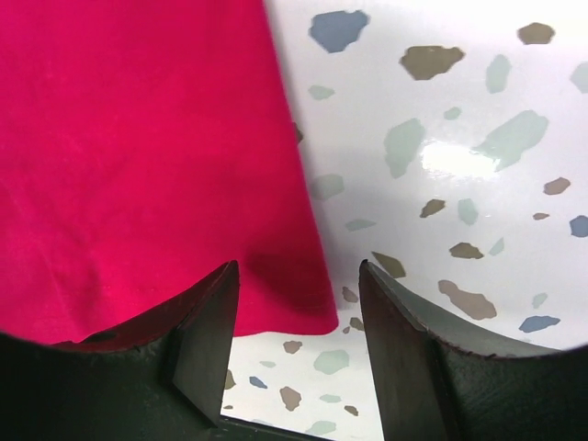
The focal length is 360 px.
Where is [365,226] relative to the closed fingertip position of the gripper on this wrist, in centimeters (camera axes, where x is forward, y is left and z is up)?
(0.1, -2.8, 1.8)

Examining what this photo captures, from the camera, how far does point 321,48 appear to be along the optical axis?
0.396 ft

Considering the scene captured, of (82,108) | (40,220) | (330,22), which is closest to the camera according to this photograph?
(330,22)

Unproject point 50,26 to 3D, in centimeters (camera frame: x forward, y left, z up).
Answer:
(12.6, 8.8, 7.1)

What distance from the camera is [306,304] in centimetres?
16.8

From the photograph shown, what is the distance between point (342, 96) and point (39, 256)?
16.7 centimetres

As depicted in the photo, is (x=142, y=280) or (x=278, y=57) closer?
(x=278, y=57)

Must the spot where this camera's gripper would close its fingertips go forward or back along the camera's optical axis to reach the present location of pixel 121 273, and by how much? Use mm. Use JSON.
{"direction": "forward", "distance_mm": 26}

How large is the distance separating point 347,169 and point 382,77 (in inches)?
1.37

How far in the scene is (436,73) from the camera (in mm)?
119

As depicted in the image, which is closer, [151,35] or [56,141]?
[151,35]

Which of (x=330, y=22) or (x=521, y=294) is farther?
(x=521, y=294)

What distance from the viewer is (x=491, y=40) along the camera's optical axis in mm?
113

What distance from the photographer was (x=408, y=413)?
3.16 inches

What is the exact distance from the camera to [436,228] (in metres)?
0.146

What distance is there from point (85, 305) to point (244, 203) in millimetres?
110

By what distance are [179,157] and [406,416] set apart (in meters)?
0.118

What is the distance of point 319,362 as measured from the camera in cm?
19.2

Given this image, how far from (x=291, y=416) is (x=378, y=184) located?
15.6 cm

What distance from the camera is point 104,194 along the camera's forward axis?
0.511ft

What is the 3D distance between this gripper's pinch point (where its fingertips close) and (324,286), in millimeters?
19

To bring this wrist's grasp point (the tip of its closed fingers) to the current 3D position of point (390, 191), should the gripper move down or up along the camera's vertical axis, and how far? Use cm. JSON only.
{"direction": "up", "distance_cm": 3.1}

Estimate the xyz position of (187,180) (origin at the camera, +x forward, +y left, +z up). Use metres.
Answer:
(0.147, 0.046, 0.019)

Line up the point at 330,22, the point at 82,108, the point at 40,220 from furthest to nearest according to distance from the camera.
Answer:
the point at 40,220 → the point at 82,108 → the point at 330,22

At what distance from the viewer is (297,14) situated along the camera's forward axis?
0.117 meters

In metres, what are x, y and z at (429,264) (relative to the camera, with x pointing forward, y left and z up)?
(0.154, -0.055, -0.016)

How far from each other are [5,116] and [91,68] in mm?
47
